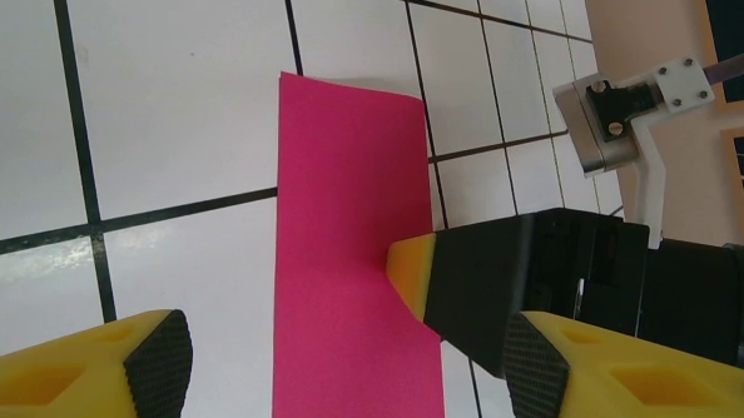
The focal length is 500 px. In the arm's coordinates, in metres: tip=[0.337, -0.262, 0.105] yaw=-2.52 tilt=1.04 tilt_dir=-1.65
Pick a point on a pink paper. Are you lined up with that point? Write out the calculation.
Pink paper: at (358, 381)
Where the gripper would land if it went straight down: (123, 311)
Gap right in the picture ≈ 0.113 m
Gap up in the picture ≈ -0.034 m
Picture right, in the arm's axes = (cos(yaw), sin(yaw)) = (cos(-2.52), sin(-2.52)) = (-0.813, -0.582)
Picture up, in the arm's axes = (-sin(yaw), cos(yaw)) = (0.582, -0.813)
Move = gap right × picture right + gap up × picture up = 0.113 × (-0.813, -0.582) + (-0.034) × (0.582, -0.813) = (-0.112, -0.038) m
Goal = tip + move = (0.337, -0.262) + (-0.112, -0.038) = (0.225, -0.300) m
Distance to move = √((-0.112)² + (-0.038)²) = 0.118 m
Lined up (within 0.02 m)? 0.118 ≥ 0.02, so no
